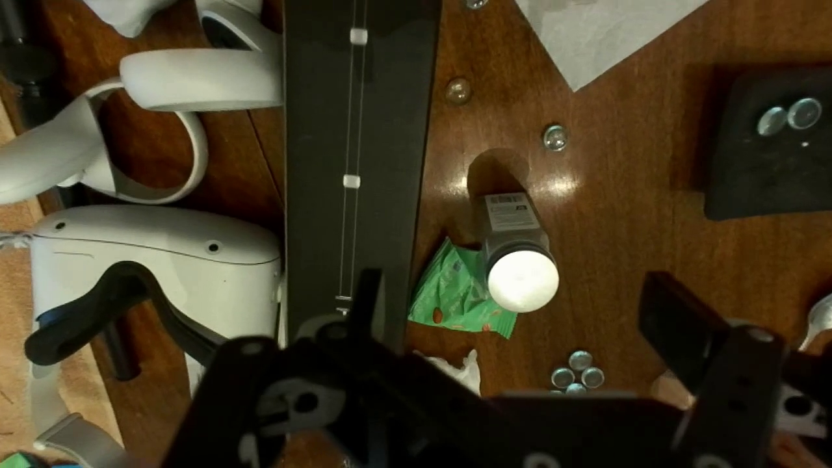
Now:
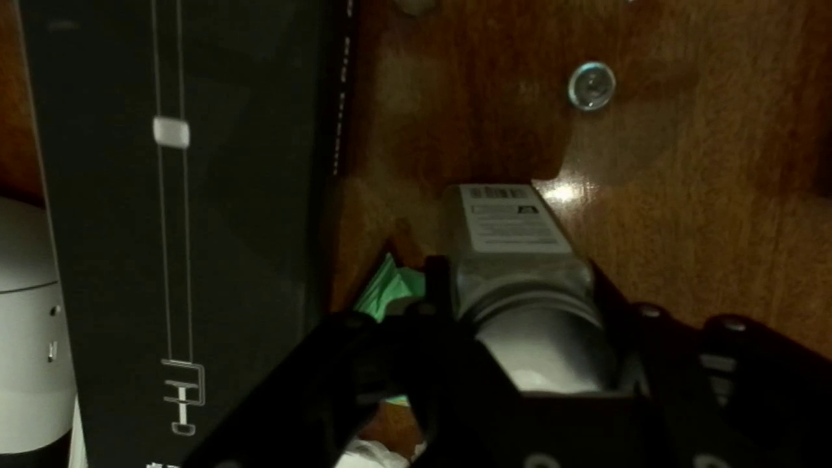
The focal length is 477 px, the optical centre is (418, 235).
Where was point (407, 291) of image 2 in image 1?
[458, 257]
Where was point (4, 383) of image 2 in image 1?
[258, 310]
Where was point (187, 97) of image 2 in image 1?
[359, 164]
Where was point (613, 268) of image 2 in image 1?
[578, 239]
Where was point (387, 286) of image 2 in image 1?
[446, 256]
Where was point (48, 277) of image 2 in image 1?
[275, 256]
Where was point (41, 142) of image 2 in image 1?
[287, 188]
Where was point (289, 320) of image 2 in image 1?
[402, 271]
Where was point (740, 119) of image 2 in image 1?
[642, 151]
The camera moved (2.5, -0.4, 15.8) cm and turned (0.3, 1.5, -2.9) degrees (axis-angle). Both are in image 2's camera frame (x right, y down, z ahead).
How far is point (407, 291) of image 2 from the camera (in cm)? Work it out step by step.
Same point in image 1: (458, 257)
Lens distortion: small
Corrected for the turn = (458, 257) rotated by (-0.3, -1.5, 2.9) degrees = (444, 261)
Shift in x = 444 - 407 = 37 px
Pixels from centre = 444 - 418 = 26 px
Depth = (focal length * move right - pixels from centre * move ahead) / shift = (477 * 2.5 - 26 * 15.8) / 37 = (1192.5 - 410.8) / 37 = 781.7 / 37 = 21.1 cm
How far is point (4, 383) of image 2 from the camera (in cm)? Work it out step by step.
Same point in image 1: (258, 310)
Lens distortion: small
Corrected for the turn = (258, 310) rotated by (-0.3, -1.5, 2.9) degrees = (240, 305)
Shift in x = 240 - 4 = 236 px
Pixels from centre = 240 - 418 = -178 px
Depth = (focal length * move right - pixels from centre * move ahead) / shift = (477 * 2.5 - (-178) * 15.8) / 236 = (1192.5 - (-2812.4)) / 236 = 4004.9 / 236 = 17.0 cm
